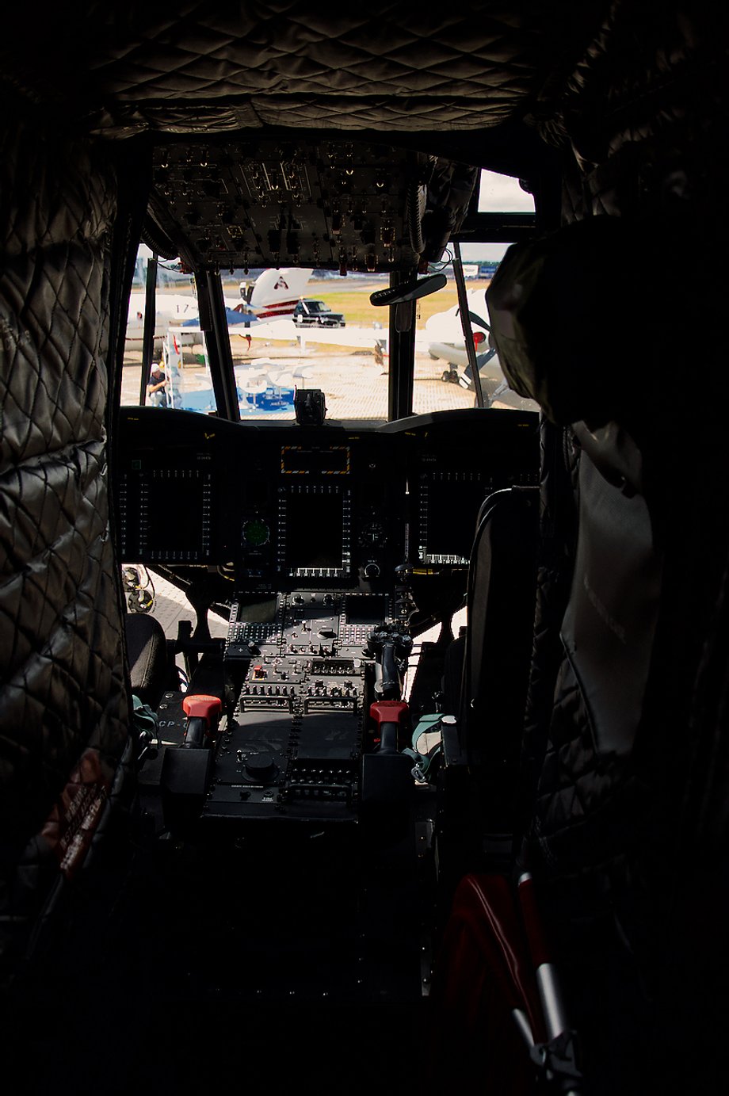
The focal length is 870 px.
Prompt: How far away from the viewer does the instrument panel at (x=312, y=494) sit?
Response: 3.4 meters.

